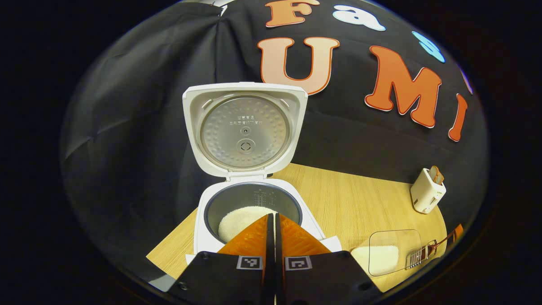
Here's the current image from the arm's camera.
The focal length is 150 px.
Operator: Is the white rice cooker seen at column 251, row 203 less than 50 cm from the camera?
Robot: yes
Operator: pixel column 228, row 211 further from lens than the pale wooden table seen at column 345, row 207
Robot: no
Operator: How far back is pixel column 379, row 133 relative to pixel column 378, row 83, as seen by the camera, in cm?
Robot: Around 10.0 cm, I think.
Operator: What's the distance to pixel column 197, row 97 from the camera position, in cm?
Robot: 22.1 cm from the camera.
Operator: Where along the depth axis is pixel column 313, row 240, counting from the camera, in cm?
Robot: The depth is 8.9 cm.
